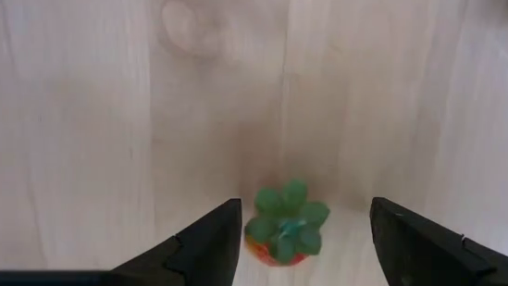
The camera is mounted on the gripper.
[request] Check whether the green-topped strawberry measures more than 38 millimetres from side to side.
[reply] no
[request] What's the camera's distance to the green-topped strawberry?
[reply] Somewhere near 101 millimetres.
